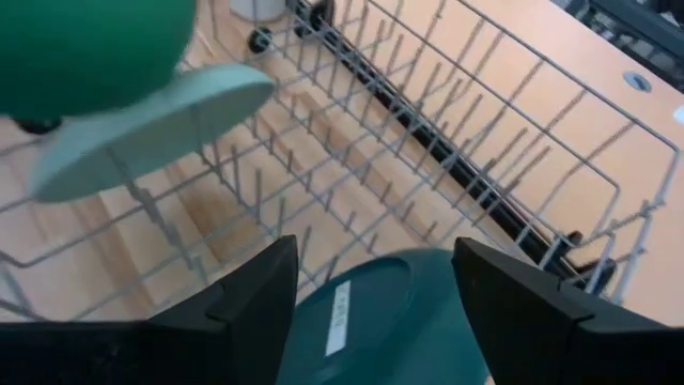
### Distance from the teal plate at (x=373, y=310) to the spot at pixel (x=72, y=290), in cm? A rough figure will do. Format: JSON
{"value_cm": 30}

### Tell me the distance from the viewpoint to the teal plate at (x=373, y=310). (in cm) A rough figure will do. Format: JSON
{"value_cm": 20}

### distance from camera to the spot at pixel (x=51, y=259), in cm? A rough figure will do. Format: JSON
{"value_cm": 33}

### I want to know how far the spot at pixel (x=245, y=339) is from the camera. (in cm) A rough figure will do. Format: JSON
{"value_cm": 6}

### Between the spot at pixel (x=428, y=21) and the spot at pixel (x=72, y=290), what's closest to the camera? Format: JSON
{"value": "spot at pixel (x=72, y=290)"}

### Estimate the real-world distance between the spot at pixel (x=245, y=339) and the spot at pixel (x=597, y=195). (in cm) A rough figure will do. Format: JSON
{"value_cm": 65}

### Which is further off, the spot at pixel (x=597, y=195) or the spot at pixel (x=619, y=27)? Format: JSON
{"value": "spot at pixel (x=619, y=27)"}

